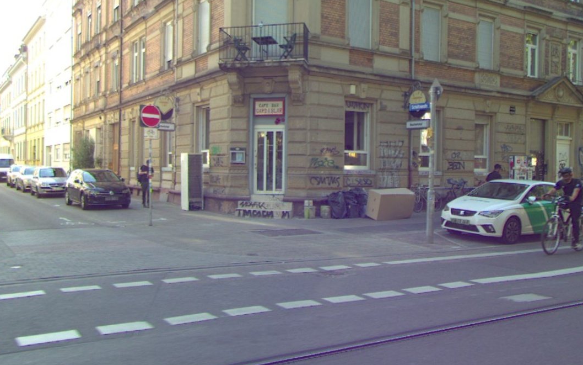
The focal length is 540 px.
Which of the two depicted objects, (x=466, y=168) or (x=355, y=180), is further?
(x=466, y=168)

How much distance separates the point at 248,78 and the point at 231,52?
101 centimetres

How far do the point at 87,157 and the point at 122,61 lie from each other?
7.49 metres

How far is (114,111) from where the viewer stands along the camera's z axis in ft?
94.4

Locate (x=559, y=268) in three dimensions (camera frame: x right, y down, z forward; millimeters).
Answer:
(4349, 1334, 9337)

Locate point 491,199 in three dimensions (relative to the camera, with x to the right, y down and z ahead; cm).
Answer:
(472, 37, 1341)

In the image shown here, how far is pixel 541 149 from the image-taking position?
2555cm

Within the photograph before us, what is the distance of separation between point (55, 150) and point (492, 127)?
113 ft

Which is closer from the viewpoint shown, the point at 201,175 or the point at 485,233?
the point at 485,233

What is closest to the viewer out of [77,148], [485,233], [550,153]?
[485,233]

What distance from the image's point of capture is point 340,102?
18.3 m

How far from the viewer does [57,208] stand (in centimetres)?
1787

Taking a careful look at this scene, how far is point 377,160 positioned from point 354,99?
2224 mm

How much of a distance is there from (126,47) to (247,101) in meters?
12.1

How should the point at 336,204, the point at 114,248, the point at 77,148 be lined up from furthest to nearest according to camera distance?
the point at 77,148 → the point at 336,204 → the point at 114,248

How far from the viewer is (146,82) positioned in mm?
24621

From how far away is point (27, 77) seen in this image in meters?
54.1

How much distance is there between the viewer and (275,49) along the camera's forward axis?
17.7 m

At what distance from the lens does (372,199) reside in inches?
676

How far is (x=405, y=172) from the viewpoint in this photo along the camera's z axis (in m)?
20.2

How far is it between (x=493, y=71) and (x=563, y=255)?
14.0 metres

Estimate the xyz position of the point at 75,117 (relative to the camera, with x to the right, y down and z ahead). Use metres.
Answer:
(-14.98, -4.31, 36.28)

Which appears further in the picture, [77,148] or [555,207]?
[77,148]
